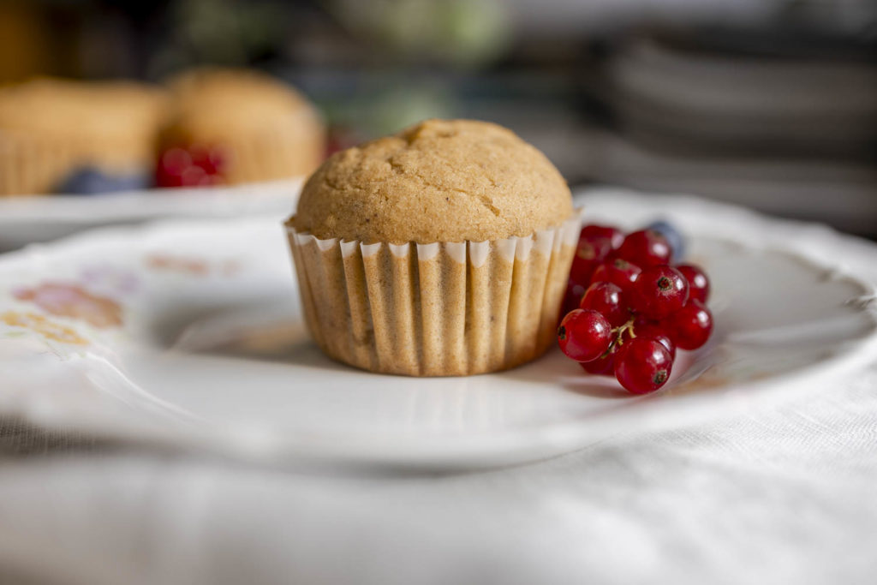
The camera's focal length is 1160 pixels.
(1) How far is the currant cluster at (632,304) to the muffin at (433,252)?
Solution: about 4.1 centimetres
(2) Quick one: the blurred muffin in background at (236,130) nearer the lens than the paper muffin liner at (434,300)? True or false?
Solution: false
(3) What's the depth of the muffin at (433,252) in this frame?
Solution: about 22.6 centimetres
(4) Depth estimate for the currant cluster at (632,304), please.
Solution: about 23.1 centimetres
(5) From the camera's point of view, which is nearer: point (280,201) or point (822,92)?
Solution: point (280,201)
(6) Estimate the camera's range to point (250,297).
Solution: about 28.6 centimetres
(7) distance from the blurred muffin in background at (236,130) to the paper muffin liner at (434,300)?
Solution: about 23.5 centimetres
(8) Estimate how far from the lens point (234,489) is.
Solution: about 18.4 centimetres
